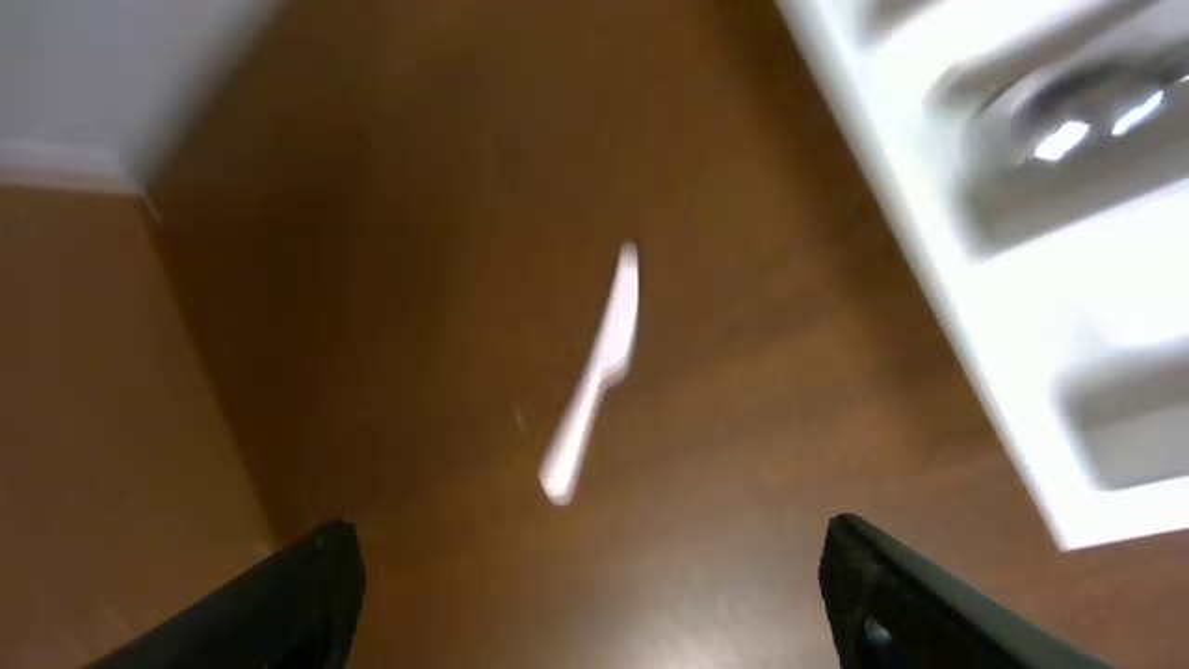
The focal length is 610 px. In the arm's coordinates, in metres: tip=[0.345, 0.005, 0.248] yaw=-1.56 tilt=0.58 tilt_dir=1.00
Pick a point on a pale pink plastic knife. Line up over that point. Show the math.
Pale pink plastic knife: pixel (595, 372)
Going straight down, the gripper lands at: (827, 339)
Offset right in the image ≈ -0.135 m
Offset up in the image ≈ -0.032 m
Image right, in the arm's axes = (cos(yaw), sin(yaw)) = (cos(-1.56), sin(-1.56)) = (0.011, -1.000)
Image up, in the arm's axes = (-sin(yaw), cos(yaw)) = (1.000, 0.011)
Move = offset right × image right + offset up × image up = -0.135 × (0.011, -1.000) + (-0.032) × (1.000, 0.011) = (-0.033, 0.135) m
New position = tip + move = (0.345, 0.005) + (-0.033, 0.135) = (0.312, 0.140) m
Distance to move = √((-0.033)² + 0.135²) = 0.139 m
Already lined up (within 0.02 m)? 0.139 ≥ 0.02, so no
